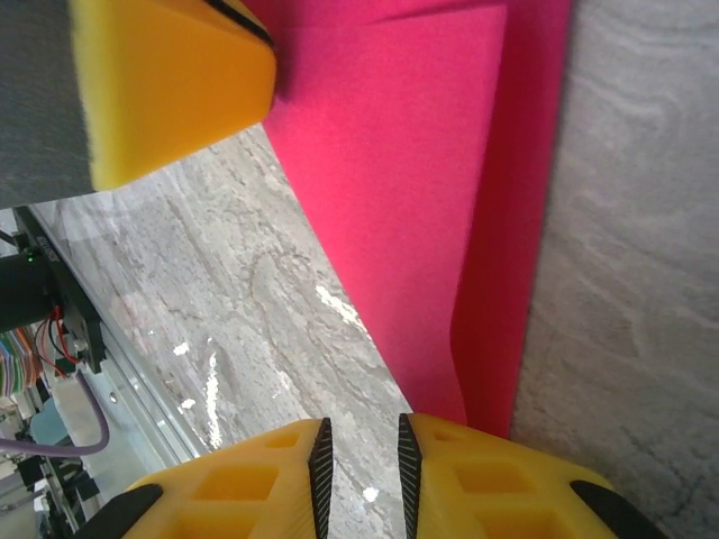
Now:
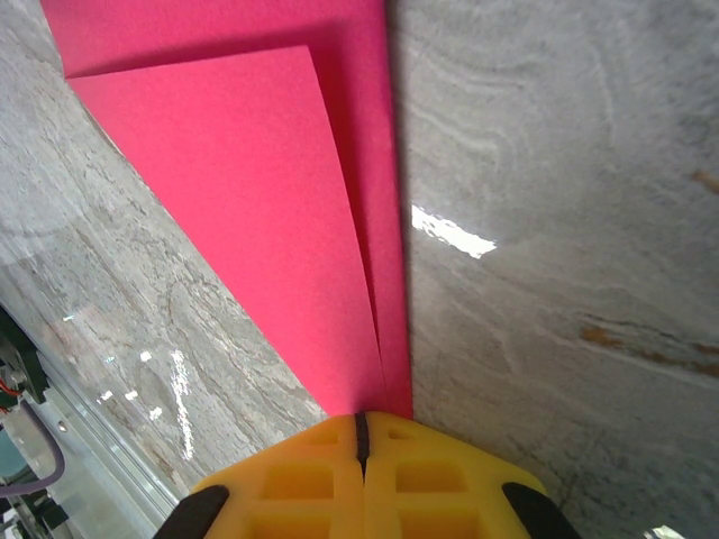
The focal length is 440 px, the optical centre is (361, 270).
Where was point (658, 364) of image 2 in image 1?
out of view
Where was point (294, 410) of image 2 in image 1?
[371, 391]
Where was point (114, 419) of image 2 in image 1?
[167, 393]
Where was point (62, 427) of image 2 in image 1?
[113, 398]
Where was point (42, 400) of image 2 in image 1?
[97, 370]
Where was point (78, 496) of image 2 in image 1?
[113, 471]
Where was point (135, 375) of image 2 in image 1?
[199, 349]
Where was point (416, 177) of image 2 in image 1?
[560, 146]
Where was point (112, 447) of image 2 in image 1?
[159, 422]
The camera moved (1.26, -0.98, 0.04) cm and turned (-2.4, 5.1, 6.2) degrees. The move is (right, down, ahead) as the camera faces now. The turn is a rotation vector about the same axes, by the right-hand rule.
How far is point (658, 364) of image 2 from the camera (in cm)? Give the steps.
Match in image 1: out of view, so can't triangulate
Depth by eye: about 5.3 cm
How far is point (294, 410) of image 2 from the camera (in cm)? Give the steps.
Match in image 1: (371, 391)
Lens distortion: small
Without the rotation = (371, 391) rotated by (2.4, -5.1, -6.2) degrees = (344, 372)
Parallax in x = 344 - 294 = 50 px
Pixels from centre = 344 - 361 = -17 px
Depth = (focal length * move right - pixels from centre * move ahead) / parallax = (440 * 1.26 - (-17) * 0.04) / 50 = (554.4 - (-0.68)) / 50 = 555.08 / 50 = 11.1 cm
